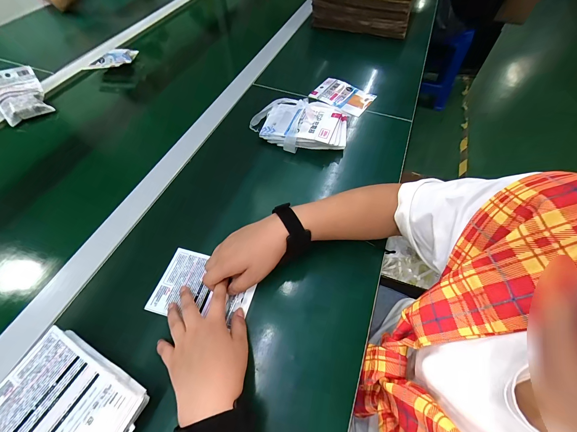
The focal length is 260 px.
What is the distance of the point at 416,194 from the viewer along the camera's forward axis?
35.7cm

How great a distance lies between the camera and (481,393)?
205 millimetres

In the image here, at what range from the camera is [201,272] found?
394mm

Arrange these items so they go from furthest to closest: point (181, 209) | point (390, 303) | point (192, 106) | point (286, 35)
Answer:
1. point (192, 106)
2. point (286, 35)
3. point (181, 209)
4. point (390, 303)

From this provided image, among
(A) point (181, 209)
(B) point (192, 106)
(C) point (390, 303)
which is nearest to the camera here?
(C) point (390, 303)

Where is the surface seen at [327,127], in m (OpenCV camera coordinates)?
(0.077, -0.173, 0.512)

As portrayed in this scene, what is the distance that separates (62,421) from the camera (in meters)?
0.26

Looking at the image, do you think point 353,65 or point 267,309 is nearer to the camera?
point 267,309

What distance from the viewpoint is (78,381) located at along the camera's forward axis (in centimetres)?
28.1

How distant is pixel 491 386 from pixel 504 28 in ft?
8.39

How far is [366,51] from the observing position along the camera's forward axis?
92.2 cm

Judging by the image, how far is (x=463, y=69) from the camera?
1909 mm

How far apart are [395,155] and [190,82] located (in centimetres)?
91.8

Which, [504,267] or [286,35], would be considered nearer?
[504,267]

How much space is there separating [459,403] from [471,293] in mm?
91

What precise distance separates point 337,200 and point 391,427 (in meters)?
0.27

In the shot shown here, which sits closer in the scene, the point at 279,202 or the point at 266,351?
the point at 266,351

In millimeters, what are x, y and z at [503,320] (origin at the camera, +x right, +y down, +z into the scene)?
(175, 85, 213)

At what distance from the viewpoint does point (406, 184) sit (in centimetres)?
38.3

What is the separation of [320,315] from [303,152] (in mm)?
320

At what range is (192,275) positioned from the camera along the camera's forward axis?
1.287 feet

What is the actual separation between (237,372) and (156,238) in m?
0.45

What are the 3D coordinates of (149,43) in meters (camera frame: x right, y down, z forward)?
(-0.588, -0.732, 1.108)
